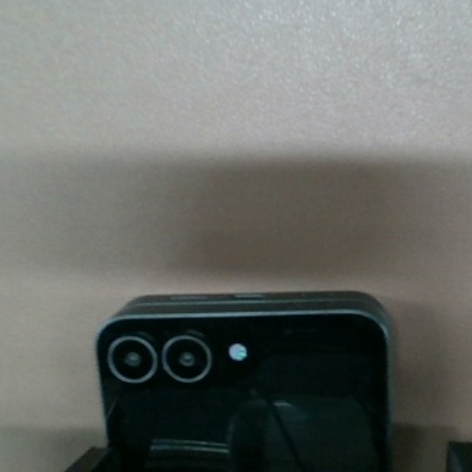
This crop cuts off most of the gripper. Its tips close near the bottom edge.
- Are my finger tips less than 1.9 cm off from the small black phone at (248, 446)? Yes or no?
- No
